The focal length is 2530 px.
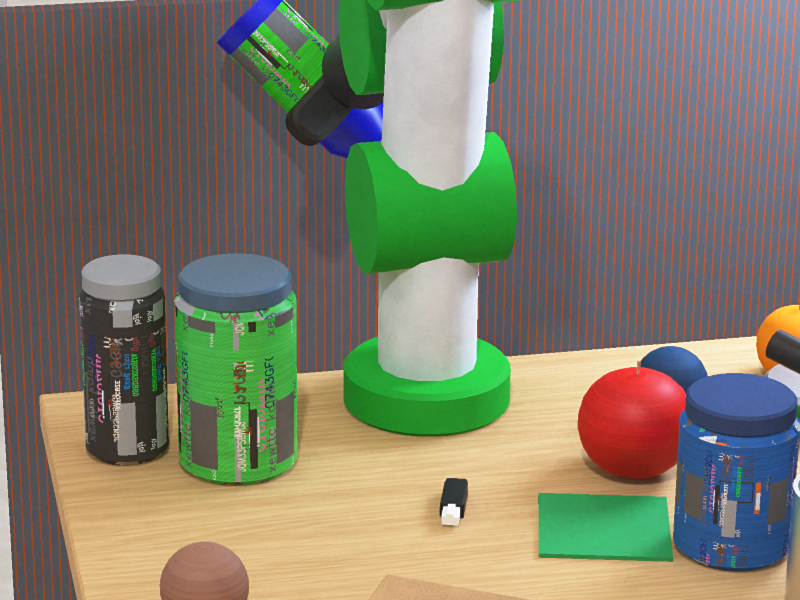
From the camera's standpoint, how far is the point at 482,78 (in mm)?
1798

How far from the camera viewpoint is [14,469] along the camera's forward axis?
2325 mm

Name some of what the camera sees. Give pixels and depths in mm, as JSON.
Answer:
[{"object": "jar", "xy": [736, 471], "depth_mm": 1655}, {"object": "plug", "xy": [453, 500], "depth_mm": 1756}]

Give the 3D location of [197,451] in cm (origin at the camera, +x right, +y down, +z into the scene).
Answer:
(-14.4, 10.7, 179.2)

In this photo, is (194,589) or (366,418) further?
(366,418)

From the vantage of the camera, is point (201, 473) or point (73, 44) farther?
point (73, 44)

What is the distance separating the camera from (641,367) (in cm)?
181.4

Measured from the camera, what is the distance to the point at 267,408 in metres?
1.778

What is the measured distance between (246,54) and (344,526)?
0.538m

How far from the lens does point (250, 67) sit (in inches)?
84.17

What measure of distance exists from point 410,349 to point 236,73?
0.448 meters

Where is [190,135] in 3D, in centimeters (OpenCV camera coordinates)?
(-18.6, -14.6, 223.9)

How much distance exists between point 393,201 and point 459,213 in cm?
5.0

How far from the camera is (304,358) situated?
2.346 metres

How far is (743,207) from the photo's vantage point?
2386mm

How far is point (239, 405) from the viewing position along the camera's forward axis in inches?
69.65

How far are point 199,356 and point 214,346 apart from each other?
0.051ft

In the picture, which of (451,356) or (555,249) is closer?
(451,356)
